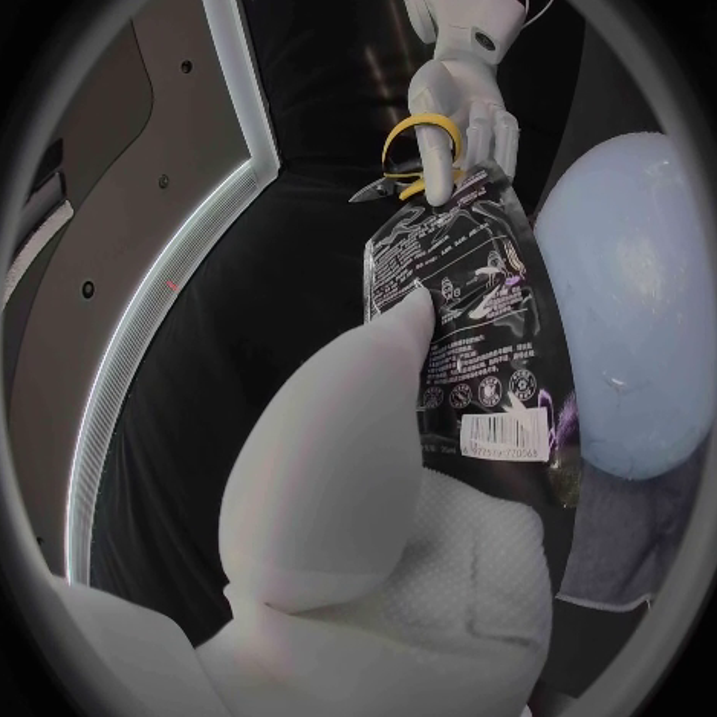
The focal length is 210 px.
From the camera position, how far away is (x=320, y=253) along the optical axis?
0.901 meters

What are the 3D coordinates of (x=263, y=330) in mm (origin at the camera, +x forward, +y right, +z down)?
(787, -382, -89)

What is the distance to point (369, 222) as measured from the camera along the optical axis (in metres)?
0.936

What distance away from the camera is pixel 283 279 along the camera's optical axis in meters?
0.872

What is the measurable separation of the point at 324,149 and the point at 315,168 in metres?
0.134

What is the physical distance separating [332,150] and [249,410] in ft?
4.024

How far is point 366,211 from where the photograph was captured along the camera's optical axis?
969 millimetres

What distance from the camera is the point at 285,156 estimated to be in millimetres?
1142

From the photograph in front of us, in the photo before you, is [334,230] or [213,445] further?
[334,230]

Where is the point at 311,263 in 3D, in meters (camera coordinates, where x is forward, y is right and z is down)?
(0.884, -0.213, -0.340)

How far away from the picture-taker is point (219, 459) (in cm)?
62.2

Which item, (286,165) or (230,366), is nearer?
(230,366)

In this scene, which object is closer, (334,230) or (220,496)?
(220,496)

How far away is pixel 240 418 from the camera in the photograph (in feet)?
2.195

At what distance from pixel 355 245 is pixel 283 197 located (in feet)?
2.114

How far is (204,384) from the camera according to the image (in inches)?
28.77

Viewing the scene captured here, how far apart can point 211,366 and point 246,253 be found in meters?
0.527

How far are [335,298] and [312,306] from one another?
0.094 m

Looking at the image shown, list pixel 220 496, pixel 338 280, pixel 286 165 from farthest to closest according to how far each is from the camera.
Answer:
pixel 286 165
pixel 338 280
pixel 220 496

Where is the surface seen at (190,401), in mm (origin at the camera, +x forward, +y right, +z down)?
(708, -711, 145)

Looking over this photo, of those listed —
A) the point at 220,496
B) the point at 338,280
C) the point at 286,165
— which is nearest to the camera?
the point at 220,496

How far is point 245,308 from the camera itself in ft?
2.764

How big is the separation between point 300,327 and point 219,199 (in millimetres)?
940
